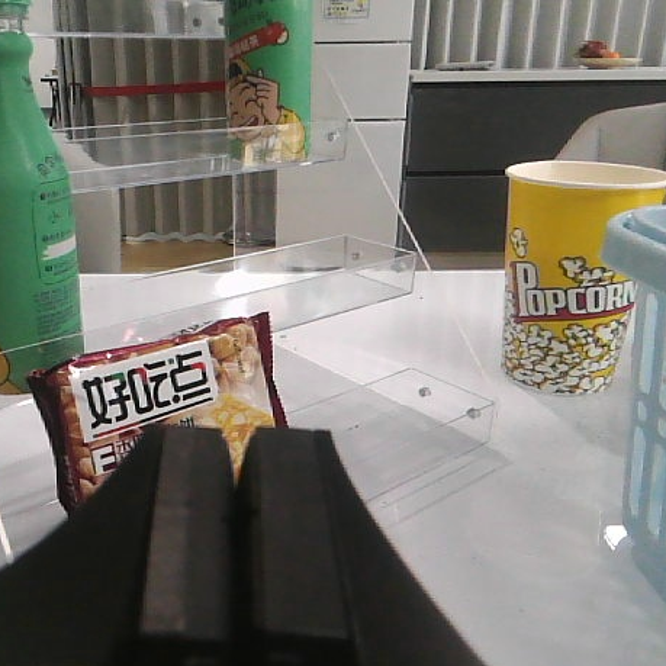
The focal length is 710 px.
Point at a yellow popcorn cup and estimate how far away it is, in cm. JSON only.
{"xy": [568, 303], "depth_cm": 55.9}
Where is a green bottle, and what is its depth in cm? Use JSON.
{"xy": [0, 177], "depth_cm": 34.3}
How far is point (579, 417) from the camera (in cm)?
56.0
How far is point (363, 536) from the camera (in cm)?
8.7
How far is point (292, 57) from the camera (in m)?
0.516
